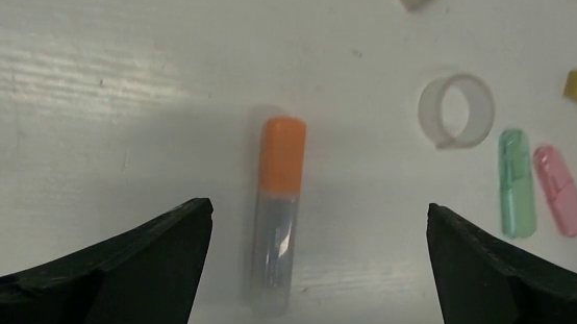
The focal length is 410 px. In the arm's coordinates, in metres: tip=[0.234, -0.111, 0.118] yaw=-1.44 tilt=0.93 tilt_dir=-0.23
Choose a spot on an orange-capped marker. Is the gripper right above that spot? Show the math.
Orange-capped marker: pixel (279, 225)
Spot straight below the gripper: (251, 187)
Error right in the image ≈ 0.017 m
Error up in the image ≈ -0.023 m
Image right, in the arm's axes = (cos(yaw), sin(yaw)) = (cos(-1.44), sin(-1.44)) = (0.130, -0.991)
Image up, in the arm's axes = (-sin(yaw), cos(yaw)) = (0.991, 0.130)
Move = error right × image right + error up × image up = 0.017 × (0.130, -0.991) + (-0.023) × (0.991, 0.130) = (-0.021, -0.020) m
Target = tip + move = (0.234, -0.111) + (-0.021, -0.020) = (0.213, -0.131) m
Length of the move = √((-0.021)² + (-0.020)²) = 0.029 m
Lined up (within 0.02 m)? 0.029 ≥ 0.02, so no
